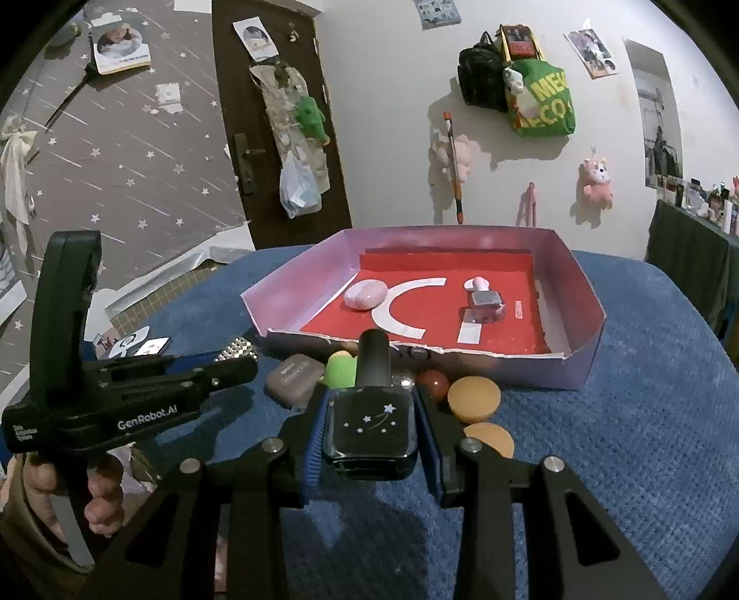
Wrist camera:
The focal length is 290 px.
1. Figure out whether pixel (321, 160) or pixel (393, 216) is nearer the camera.
Pixel (321, 160)
2. Would you say pixel (336, 100) or pixel (339, 252) is farther from the camera?
Pixel (336, 100)
3. between pixel (257, 93) and pixel (202, 372) which is further from camera
Pixel (257, 93)
4. Based on this photo, what's the distance between pixel (321, 160) and pixel (262, 328)? No need to be exact.
1307 millimeters
5. How far back from the lens is pixel (262, 328)? No need to be exact.
293 millimeters
